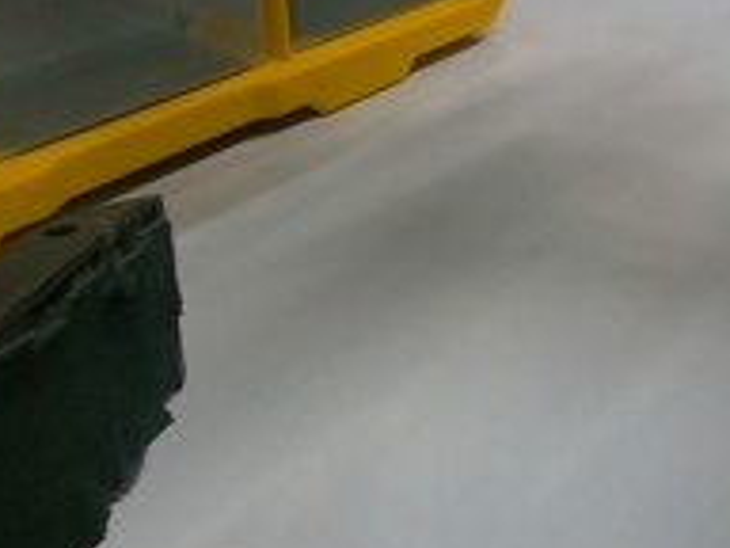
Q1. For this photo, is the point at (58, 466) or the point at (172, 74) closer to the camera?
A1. The point at (58, 466) is closer.

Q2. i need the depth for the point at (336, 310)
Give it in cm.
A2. Estimated at 24.8 centimeters.

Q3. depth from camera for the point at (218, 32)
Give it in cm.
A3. Close to 31.4 centimeters.

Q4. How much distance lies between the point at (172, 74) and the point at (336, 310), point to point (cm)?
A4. I get 11.9 centimeters.

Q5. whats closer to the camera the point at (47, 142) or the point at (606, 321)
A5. The point at (606, 321) is closer.

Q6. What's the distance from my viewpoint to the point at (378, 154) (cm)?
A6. About 32.1 centimeters from the camera.

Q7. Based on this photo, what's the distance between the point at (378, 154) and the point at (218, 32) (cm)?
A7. Around 7.4 centimeters, point to point.

